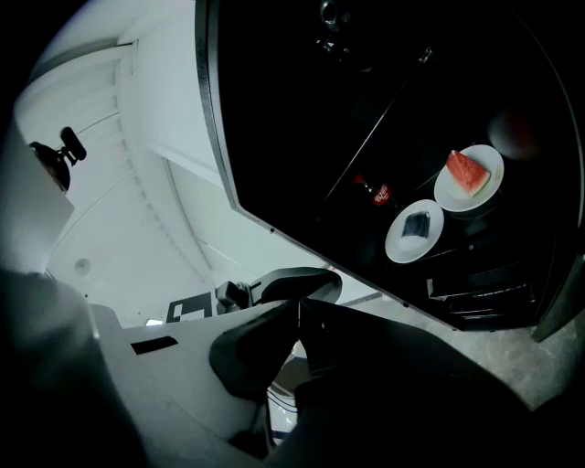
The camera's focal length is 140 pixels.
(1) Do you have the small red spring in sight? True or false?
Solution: false
